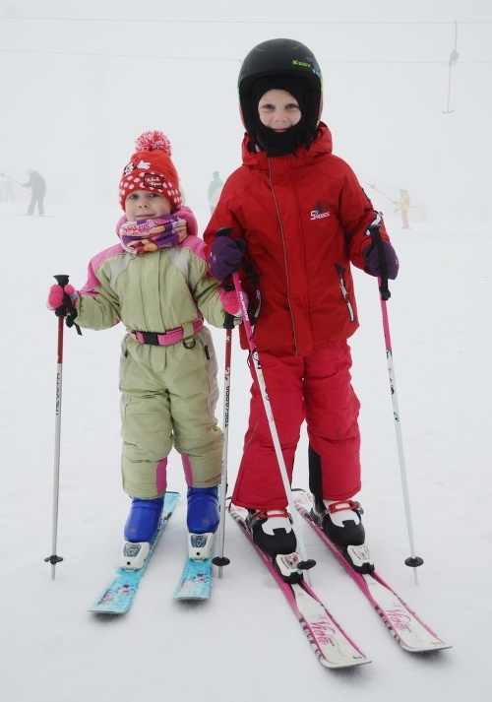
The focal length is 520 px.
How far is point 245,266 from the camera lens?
7.86ft

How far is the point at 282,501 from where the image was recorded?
253 centimetres

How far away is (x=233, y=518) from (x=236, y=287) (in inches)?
54.4

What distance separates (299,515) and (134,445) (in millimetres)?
1035

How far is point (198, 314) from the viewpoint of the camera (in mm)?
2602

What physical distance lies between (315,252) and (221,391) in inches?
127

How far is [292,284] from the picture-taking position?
2.39 m

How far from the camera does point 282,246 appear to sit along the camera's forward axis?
238 centimetres

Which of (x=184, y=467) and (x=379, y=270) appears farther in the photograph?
(x=184, y=467)

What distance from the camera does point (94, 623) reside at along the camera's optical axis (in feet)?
6.83

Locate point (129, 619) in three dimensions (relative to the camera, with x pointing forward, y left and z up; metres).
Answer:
(2.10, 0.47, -1.08)

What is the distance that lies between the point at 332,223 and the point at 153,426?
1.29m

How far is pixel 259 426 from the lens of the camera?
2521mm

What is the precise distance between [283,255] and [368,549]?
141 centimetres

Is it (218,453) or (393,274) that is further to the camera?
(218,453)

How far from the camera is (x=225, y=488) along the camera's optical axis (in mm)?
2439

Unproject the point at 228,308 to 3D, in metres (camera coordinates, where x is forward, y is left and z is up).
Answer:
(2.33, 0.08, 0.19)

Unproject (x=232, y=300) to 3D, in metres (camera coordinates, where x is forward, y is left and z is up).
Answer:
(2.33, 0.06, 0.22)

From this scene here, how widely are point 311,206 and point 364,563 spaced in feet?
5.31

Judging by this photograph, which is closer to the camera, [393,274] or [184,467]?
[393,274]

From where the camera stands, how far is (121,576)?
2.35m
